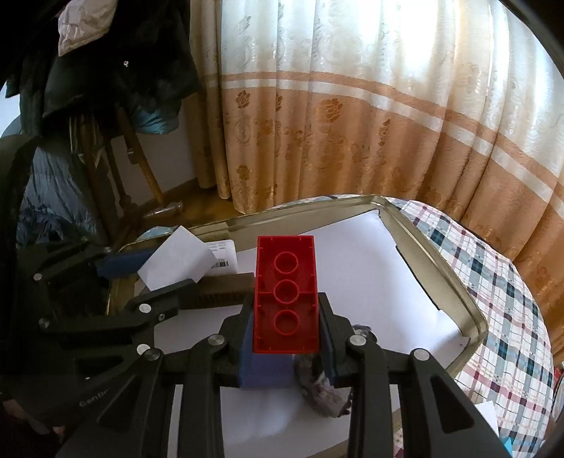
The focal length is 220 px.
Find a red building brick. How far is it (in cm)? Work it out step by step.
Location: (284, 292)
Edge pixels: (254, 294), (317, 294)
Size in pixels = 317 - 254 = 63 px
Actual size: about 3.2 cm
Distance = focal length * actual size / size in pixels = 220 * 3.2 / 63 = 11.2 cm
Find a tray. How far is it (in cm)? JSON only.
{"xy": [441, 261], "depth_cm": 17.2}
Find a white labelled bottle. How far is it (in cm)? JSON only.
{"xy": [222, 252], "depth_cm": 17.0}
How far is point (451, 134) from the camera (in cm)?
33.3
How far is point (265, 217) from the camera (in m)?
0.196
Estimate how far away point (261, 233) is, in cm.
20.4
